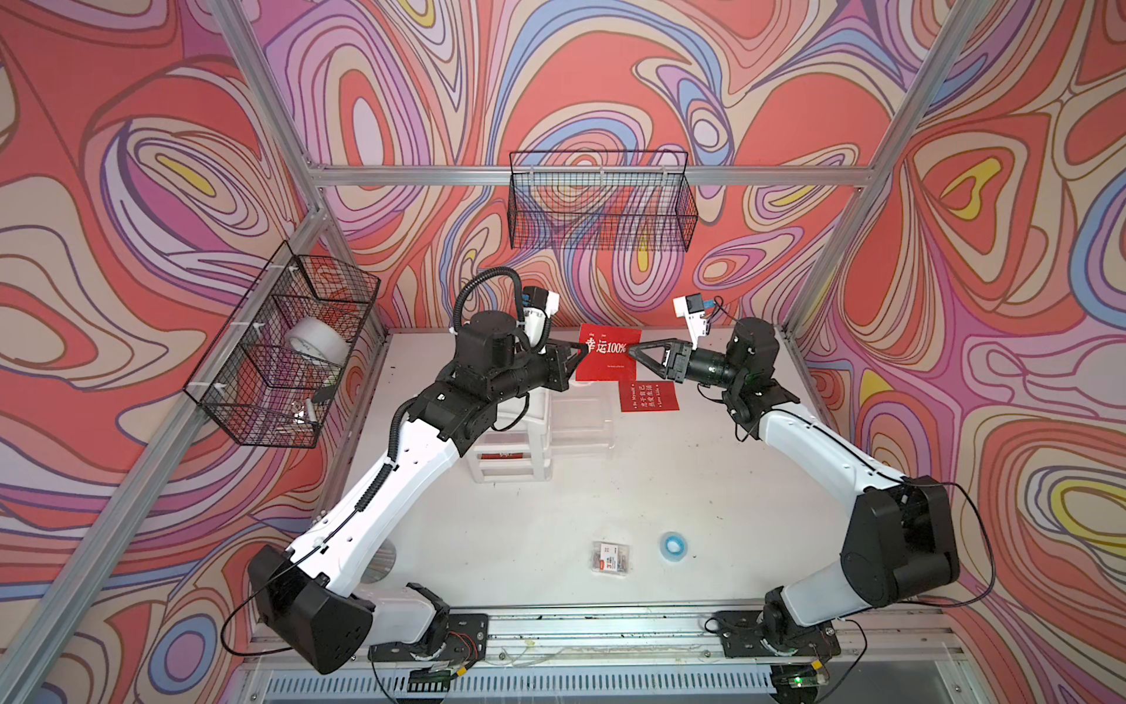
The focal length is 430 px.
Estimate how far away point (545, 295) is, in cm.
60.8
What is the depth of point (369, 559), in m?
0.434
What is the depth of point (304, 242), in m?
0.862
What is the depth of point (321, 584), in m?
0.389
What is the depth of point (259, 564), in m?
0.398
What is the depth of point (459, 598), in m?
0.833
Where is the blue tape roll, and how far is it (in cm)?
(674, 545), 84.8 cm
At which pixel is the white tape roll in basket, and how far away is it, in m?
(307, 335), 0.767 m
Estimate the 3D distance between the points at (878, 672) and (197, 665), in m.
1.077
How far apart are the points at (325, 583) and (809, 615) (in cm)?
62.6
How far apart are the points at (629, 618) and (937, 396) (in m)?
0.684
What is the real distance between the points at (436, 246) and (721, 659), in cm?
104.8
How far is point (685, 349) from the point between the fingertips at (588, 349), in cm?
15.4
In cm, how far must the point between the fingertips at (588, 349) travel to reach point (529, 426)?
18.6
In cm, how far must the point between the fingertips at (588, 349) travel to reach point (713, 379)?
21.0
